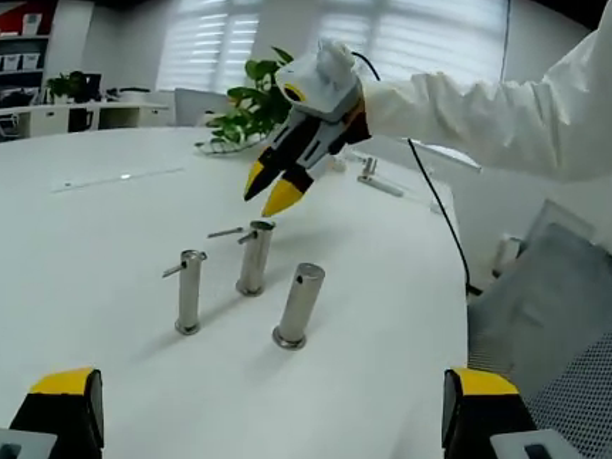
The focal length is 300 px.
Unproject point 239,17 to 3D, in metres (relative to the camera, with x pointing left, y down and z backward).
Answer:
(0.661, -2.391, -2.723)

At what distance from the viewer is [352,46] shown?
229.5 centimetres

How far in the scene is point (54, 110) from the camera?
1.788 meters

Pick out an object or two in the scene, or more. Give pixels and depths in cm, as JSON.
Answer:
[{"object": "plant", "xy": [257, 108], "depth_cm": 84.6}]

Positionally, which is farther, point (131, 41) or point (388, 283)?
point (131, 41)

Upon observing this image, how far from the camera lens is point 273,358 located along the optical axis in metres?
0.200

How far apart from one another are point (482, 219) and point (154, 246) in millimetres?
2396

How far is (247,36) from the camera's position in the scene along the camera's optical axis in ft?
8.944

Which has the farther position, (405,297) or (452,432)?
(405,297)

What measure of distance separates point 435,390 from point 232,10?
3.794 meters

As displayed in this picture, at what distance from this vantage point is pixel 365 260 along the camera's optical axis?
39.4cm

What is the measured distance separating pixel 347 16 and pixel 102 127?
3050mm

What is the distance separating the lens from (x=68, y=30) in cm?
289.8

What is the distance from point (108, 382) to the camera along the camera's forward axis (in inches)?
5.31

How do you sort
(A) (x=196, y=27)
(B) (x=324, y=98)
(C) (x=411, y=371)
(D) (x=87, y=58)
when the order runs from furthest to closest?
(D) (x=87, y=58), (A) (x=196, y=27), (B) (x=324, y=98), (C) (x=411, y=371)

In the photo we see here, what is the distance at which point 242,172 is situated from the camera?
666 millimetres

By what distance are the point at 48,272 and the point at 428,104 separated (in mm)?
436

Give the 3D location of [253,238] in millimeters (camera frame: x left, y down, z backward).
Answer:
(42, 7, -240)
